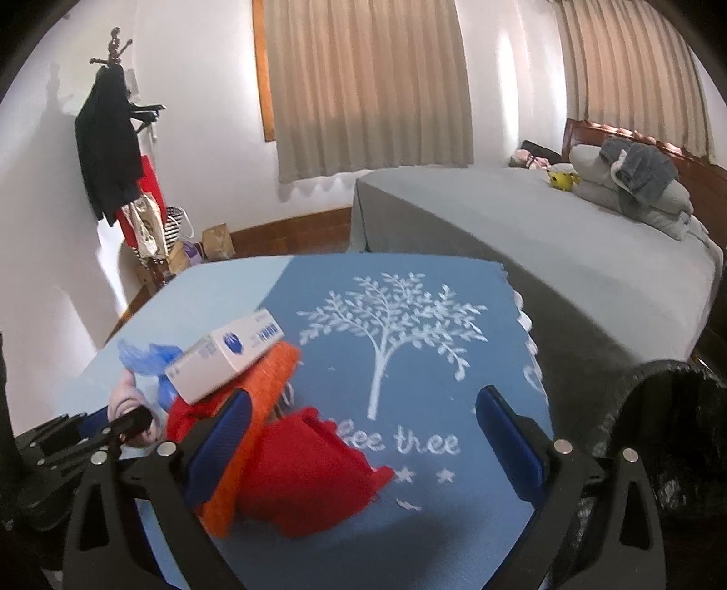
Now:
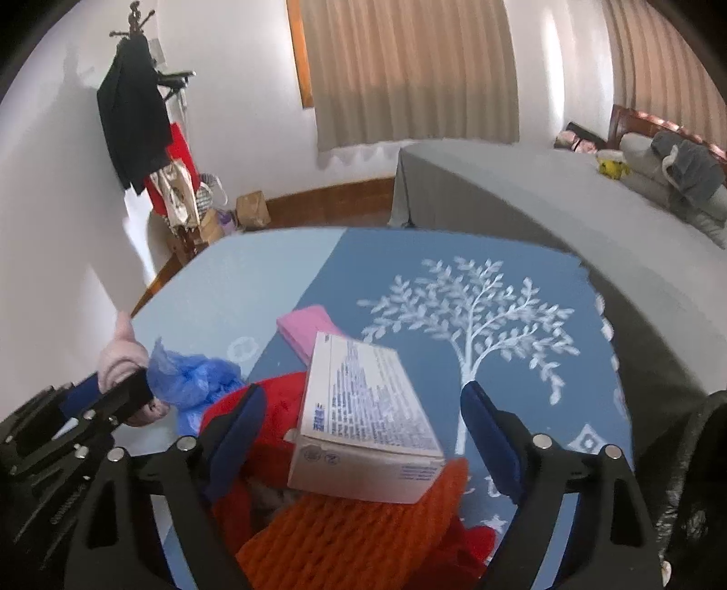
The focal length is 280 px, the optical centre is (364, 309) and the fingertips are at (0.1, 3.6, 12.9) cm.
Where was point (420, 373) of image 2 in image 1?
[342, 363]
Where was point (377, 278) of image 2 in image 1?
[316, 293]
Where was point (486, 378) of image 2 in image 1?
[397, 363]
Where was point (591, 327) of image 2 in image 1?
[507, 320]
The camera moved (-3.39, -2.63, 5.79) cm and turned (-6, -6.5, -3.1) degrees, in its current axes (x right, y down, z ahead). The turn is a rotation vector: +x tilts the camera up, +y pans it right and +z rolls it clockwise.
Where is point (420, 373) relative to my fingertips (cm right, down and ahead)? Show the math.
In image 1: (342, 363)
Lens distortion: small
With the camera's turn undone = (342, 363) rotated by (6, 6.5, 3.1) degrees = (372, 333)
Parallax in x = 372 − 420 = -48 px
Pixels from centre = 372 − 364 = 8 px
Depth = (focal length × move right − pixels from centre × move ahead) ÷ parallax = (280 × (-3.39) − 8 × 5.79) ÷ (-48) = (-949.2 − 46.32) ÷ (-48) = -995.52 ÷ (-48) = 20.7 cm
Right of the camera ≈ 4.3 cm
Down from the camera ≈ 4.9 cm
Offset = (right, down, depth) − fingertips = (4.3, 4.9, 20.7) − (0.1, 3.6, 12.9) = (4.2, 1.3, 7.8) cm
Between the fingers? no
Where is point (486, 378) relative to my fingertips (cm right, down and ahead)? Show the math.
In image 1: (397, 363)
Lens distortion: too large to triangulate
Depth by eye ≈ 18.7 cm
Right of the camera ≈ 8.9 cm
Down from the camera ≈ 5.1 cm
Offset = (right, down, depth) − fingertips = (8.9, 5.1, 18.7) − (0.1, 3.6, 12.9) = (8.8, 1.5, 5.8) cm
Between the fingers? no
